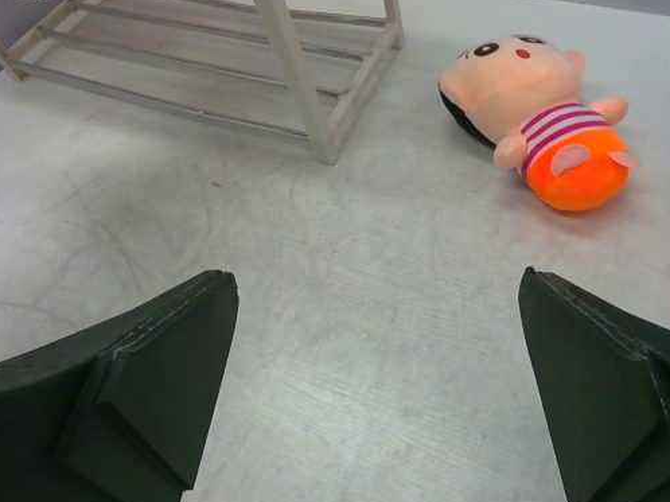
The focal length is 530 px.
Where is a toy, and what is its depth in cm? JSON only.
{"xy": [510, 89], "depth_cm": 41.8}
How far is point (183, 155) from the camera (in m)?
0.541
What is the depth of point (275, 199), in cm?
49.1
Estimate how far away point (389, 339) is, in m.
0.399
